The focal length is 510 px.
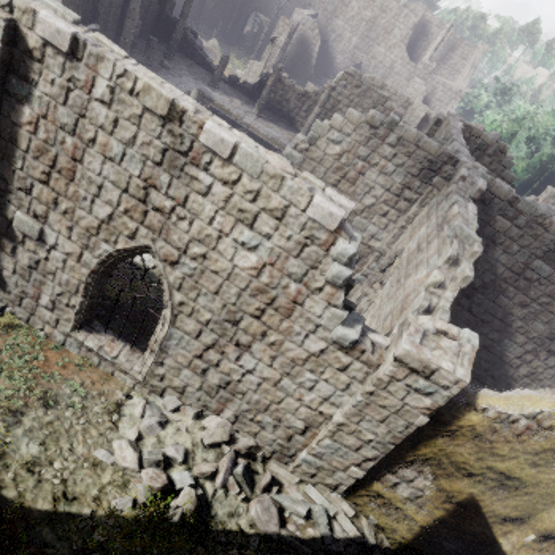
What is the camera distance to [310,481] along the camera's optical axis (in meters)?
11.4

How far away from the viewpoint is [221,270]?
10005mm

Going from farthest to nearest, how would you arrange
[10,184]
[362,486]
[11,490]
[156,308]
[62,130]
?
[156,308] > [362,486] > [10,184] > [62,130] > [11,490]

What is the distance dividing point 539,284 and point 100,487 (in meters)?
15.9

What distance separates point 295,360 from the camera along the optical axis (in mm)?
10373

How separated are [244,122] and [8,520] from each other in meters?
28.4

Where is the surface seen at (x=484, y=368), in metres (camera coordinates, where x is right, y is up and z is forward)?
(8.04, -3.69, 20.23)

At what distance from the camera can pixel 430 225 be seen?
15.5m

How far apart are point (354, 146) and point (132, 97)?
10.4m

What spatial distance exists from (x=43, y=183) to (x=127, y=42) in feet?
71.2

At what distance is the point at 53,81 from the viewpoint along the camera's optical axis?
9.27 meters

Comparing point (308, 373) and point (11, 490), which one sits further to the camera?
point (308, 373)

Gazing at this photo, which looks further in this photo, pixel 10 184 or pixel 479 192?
pixel 479 192

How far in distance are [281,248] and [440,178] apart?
974 cm

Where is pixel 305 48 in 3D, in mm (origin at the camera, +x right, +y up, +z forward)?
(2545, 23130, 56457)

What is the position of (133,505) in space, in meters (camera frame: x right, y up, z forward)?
(-2.86, -4.53, 9.38)

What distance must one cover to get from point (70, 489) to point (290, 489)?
16.3 ft

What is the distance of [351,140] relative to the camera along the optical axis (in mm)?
18015

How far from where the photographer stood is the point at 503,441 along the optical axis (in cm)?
992

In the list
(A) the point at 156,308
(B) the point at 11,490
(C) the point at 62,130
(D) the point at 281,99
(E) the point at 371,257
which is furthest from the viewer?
(D) the point at 281,99

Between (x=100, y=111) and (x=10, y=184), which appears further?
(x=10, y=184)

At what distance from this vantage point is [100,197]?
10002mm

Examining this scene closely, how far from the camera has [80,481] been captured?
9.21 m
